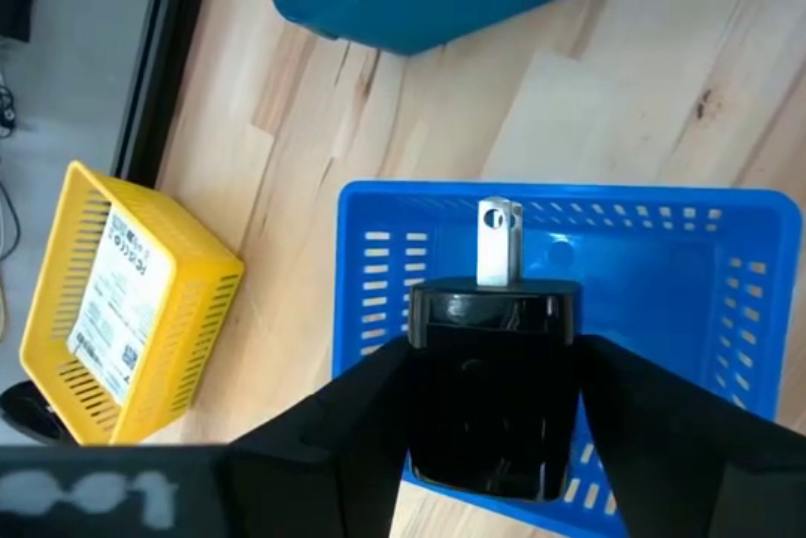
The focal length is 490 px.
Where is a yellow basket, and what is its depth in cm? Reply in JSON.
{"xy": [103, 423], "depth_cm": 30.3}
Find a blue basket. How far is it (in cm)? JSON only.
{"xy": [681, 254], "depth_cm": 18.8}
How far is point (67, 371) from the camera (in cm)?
32.3
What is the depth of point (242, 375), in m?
0.309
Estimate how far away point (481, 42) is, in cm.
22.1
